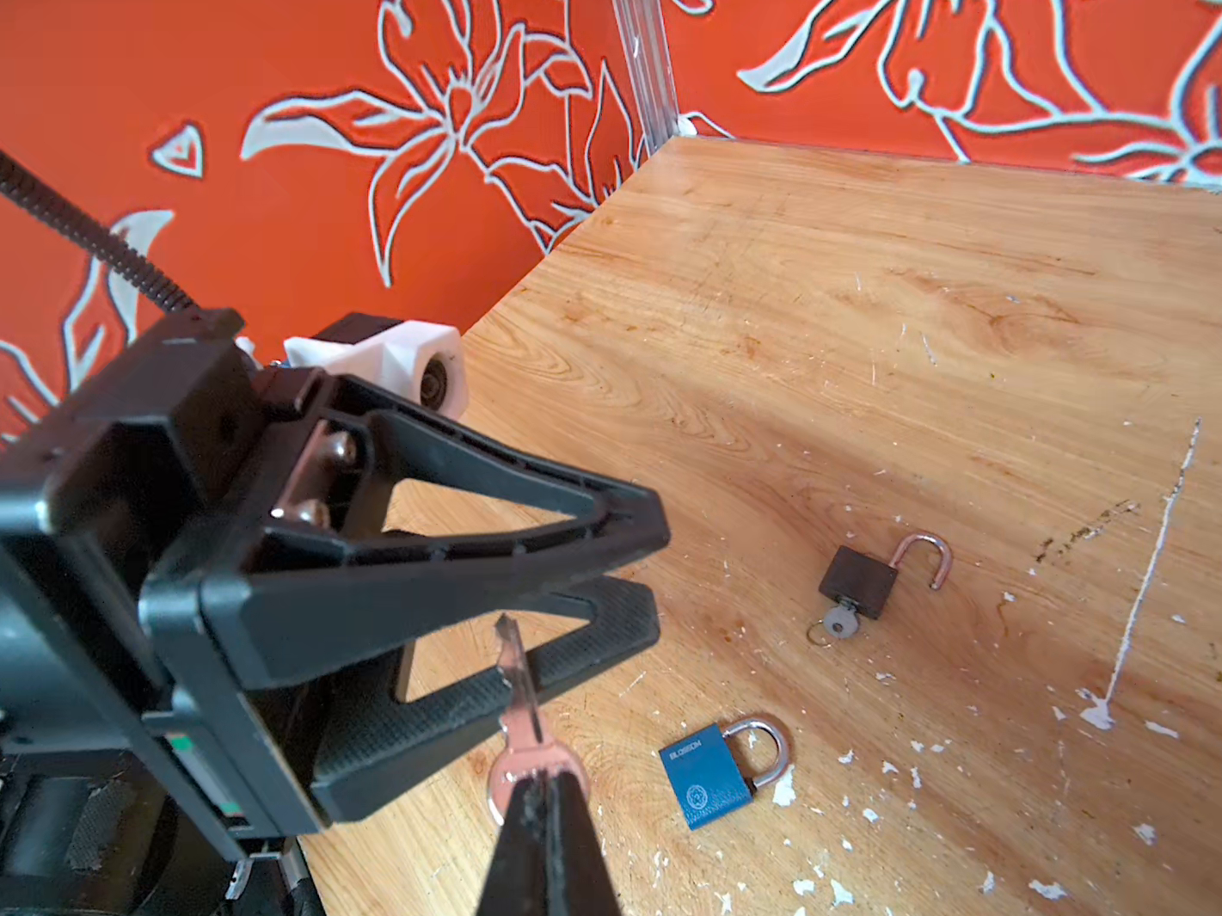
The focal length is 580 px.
If the picture were mirrored top-to-bottom, would the blue padlock seen at x=712, y=787 then sit nearer the top edge than the dark padlock seen at x=861, y=580?
Options: no | yes
yes
Which way, right or left, is the wrong direction to pan the camera to centre the dark padlock seen at x=861, y=580?
Options: right | left
left
